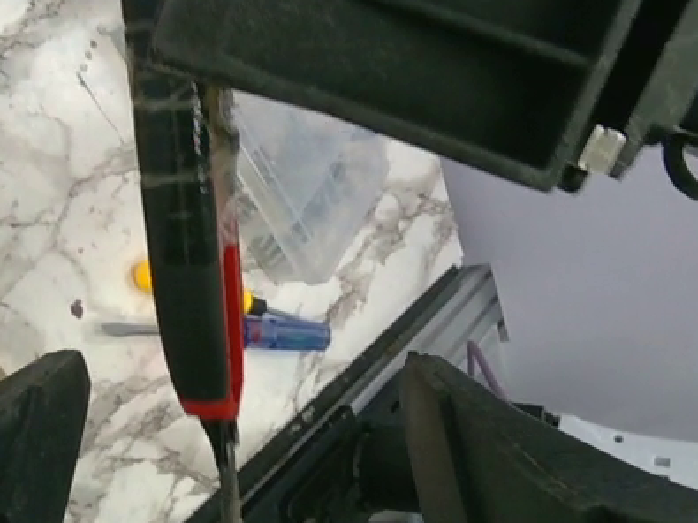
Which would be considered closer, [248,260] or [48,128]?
[48,128]

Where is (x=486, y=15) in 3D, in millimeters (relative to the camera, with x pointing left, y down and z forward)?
(-25, -45, 132)

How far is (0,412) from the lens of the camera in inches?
3.91

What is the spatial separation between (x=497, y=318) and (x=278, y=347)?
39.1cm

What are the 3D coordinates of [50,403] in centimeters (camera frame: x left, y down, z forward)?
(5.4, 2.6, 11.9)

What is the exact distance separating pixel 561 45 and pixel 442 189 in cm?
58.6

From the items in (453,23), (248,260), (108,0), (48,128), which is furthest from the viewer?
(248,260)

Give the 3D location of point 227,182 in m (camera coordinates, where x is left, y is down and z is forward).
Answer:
(0.028, -0.018, 0.156)

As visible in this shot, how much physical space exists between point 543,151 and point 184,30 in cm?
7.1

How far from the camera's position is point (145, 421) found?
1.216 ft

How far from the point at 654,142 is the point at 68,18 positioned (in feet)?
1.030

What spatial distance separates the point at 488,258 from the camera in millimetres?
763

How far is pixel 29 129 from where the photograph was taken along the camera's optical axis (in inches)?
12.91

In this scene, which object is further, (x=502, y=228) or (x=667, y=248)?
(x=502, y=228)

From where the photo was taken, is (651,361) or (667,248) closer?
(667,248)

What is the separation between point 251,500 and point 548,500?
39.6 centimetres

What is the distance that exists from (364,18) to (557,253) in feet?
2.068

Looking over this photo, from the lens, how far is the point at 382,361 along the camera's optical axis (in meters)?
0.587

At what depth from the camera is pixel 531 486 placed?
0.081m

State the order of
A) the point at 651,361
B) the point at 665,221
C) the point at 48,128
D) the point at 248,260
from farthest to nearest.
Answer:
the point at 651,361 > the point at 665,221 > the point at 248,260 > the point at 48,128

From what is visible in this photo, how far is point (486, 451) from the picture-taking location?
96 mm

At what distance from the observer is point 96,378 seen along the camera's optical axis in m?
0.347

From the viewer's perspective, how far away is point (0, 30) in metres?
0.320
